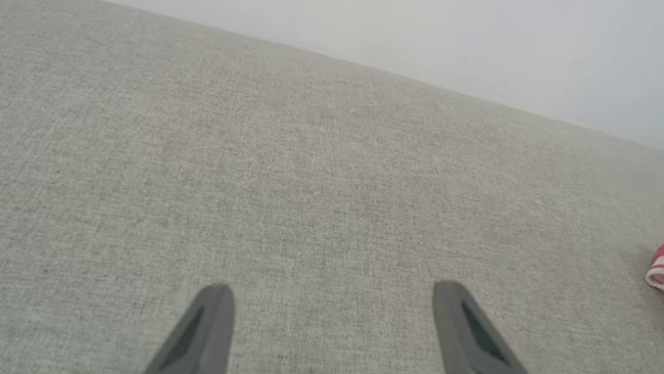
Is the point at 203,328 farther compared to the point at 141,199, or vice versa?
the point at 141,199

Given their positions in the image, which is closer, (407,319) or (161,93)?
(407,319)

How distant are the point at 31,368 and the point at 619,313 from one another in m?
0.22

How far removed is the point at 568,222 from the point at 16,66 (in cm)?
29.5

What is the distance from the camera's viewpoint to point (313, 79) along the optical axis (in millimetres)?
311

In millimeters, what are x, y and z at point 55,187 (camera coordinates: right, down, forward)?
(-112, 0, 200)

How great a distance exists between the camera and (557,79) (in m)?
0.62

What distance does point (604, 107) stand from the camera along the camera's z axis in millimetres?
646

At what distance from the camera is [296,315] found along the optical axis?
17.9 centimetres

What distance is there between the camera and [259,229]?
20.7 centimetres

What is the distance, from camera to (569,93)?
632 mm

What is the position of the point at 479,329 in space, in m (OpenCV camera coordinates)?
(0.026, 0.026, 0.088)

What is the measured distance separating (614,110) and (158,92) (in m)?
0.60

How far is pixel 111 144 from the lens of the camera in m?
0.23

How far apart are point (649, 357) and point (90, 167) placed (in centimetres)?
24.6

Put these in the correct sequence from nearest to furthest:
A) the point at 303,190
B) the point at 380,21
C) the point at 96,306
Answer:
the point at 96,306 < the point at 303,190 < the point at 380,21

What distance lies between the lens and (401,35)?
57.8 cm

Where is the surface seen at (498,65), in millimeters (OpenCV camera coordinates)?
(200, -147, 606)

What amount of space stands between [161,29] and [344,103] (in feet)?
0.44

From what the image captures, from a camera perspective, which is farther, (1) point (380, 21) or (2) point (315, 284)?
(1) point (380, 21)

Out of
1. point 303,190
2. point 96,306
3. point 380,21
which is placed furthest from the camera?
point 380,21

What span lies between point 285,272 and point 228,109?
11.2 centimetres

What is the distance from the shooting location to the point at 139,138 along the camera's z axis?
0.771 ft
